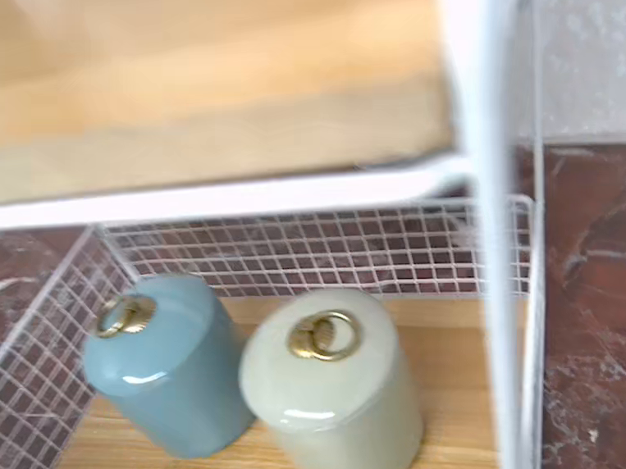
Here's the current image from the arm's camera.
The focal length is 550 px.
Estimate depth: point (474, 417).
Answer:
That's 284 millimetres.
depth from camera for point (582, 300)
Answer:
328 millimetres from the camera.
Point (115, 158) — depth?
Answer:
About 82 millimetres.
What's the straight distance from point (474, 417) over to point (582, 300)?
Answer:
Close to 108 millimetres.
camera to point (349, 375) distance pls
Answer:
About 232 millimetres from the camera.
